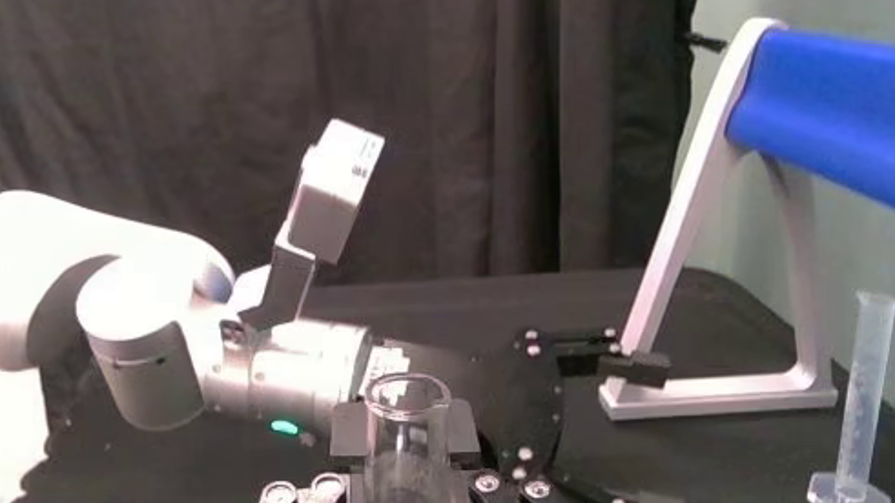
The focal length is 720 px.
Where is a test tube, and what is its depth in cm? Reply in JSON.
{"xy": [407, 469], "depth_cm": 14.5}
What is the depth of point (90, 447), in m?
0.52
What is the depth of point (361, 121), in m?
1.20
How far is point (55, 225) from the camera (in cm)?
42.1
